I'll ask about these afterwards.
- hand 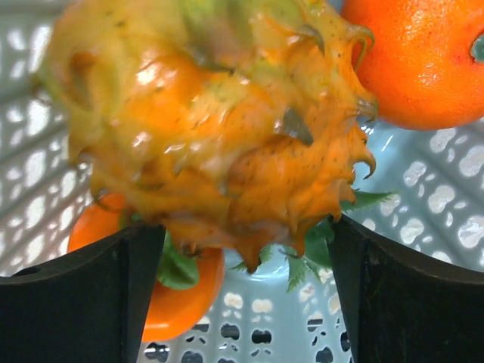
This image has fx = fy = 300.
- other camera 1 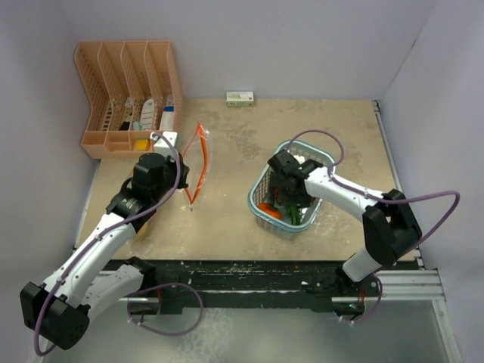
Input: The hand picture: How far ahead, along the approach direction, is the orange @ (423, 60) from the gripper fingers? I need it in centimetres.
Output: 3.0
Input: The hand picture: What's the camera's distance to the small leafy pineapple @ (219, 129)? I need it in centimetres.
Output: 8.0
